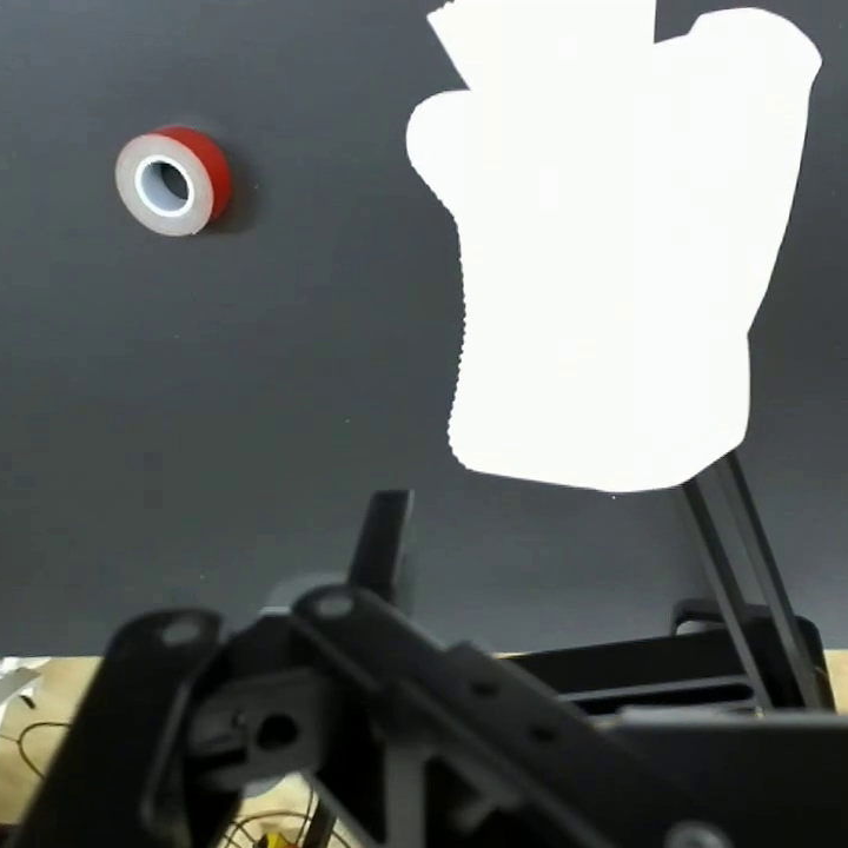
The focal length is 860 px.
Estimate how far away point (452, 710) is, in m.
0.088
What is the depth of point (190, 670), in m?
0.100
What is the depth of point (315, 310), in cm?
49.0
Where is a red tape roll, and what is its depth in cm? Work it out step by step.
Location: (171, 163)
Endpoints: (122, 199), (226, 165)
Size in the image = sqrt((226 - 122)^2 + (199 - 165)^2) = 109 px
Physical size: about 5.6 cm
Distance from the camera = focal length * physical size / size in the image = 860 * 5.6 / 109 = 44.2 cm
